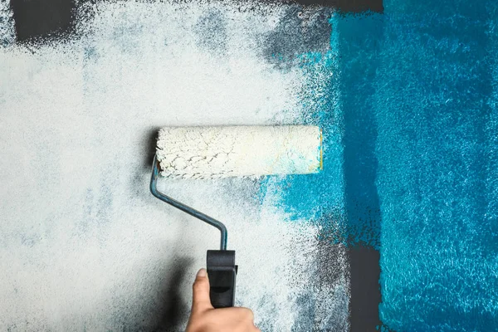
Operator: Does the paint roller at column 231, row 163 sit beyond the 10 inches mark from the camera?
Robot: yes
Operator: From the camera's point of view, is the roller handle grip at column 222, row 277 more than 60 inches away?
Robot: no
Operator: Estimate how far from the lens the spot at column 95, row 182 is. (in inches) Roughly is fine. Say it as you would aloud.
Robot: twenty-seven inches
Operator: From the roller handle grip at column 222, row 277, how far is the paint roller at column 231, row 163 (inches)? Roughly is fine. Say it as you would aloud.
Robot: five inches
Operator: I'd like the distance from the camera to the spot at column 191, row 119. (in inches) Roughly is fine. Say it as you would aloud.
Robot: twenty-seven inches
